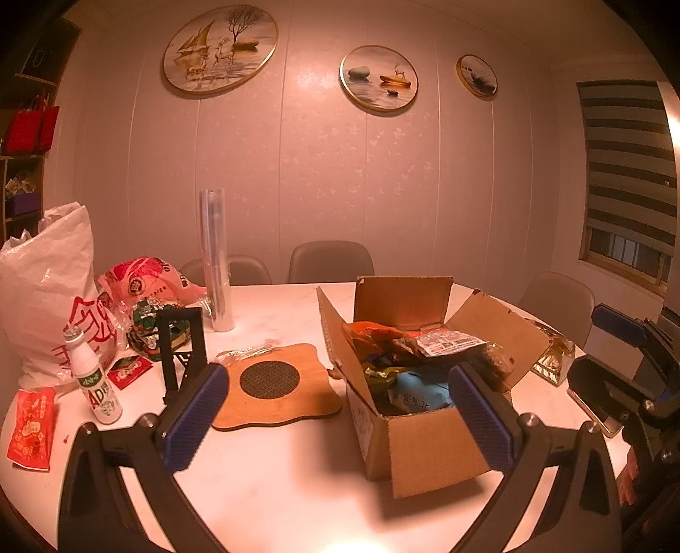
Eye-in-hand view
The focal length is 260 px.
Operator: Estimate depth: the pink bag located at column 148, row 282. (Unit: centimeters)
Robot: 50.9 cm
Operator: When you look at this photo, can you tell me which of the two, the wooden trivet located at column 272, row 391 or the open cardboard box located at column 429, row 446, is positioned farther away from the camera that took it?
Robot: The wooden trivet
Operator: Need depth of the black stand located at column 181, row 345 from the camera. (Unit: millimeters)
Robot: 446 mm
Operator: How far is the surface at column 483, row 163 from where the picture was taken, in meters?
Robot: 1.188 m
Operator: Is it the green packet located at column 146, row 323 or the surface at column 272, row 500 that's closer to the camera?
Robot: The surface at column 272, row 500
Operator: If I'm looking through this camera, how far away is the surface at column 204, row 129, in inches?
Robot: 35.6 in
